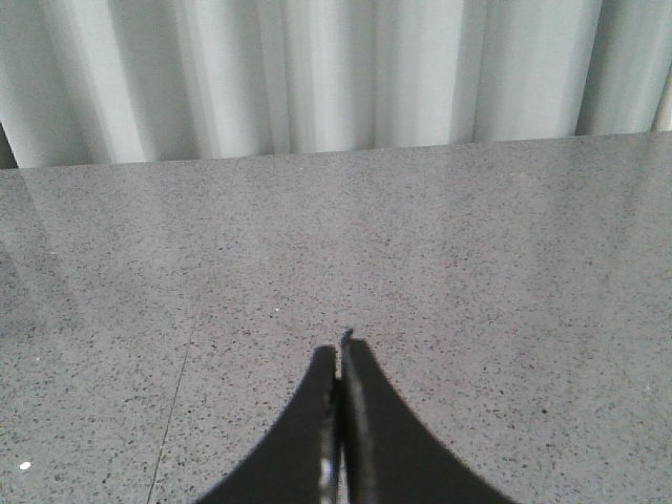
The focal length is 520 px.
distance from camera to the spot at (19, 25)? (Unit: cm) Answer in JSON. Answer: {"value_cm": 58.2}
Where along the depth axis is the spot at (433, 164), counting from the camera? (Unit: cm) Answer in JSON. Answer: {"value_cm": 62.2}
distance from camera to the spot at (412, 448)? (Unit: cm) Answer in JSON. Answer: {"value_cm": 7.3}
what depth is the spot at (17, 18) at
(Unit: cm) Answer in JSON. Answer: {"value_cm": 57.8}
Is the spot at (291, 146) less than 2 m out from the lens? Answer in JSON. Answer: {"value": true}
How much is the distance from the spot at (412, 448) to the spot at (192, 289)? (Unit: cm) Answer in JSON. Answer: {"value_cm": 39.0}
